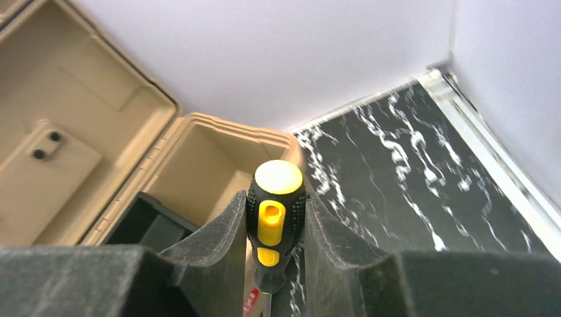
**Question:** What distance is the point at (358, 98) from the camera at? A rough figure will do.
**Answer:** approx. 59 centimeters

**Question:** Seen from the camera, which is farther off, the point at (298, 146) or the point at (174, 131)?
**Answer:** the point at (174, 131)

**Question:** If I'm looking through this camera, how far away is the point at (192, 247)? A rough figure will do.
**Answer:** approx. 8 centimeters

**Question:** How long would a straight line from the point at (192, 247) to the point at (75, 220) be? A rough figure will do.
**Answer:** approx. 45 centimeters

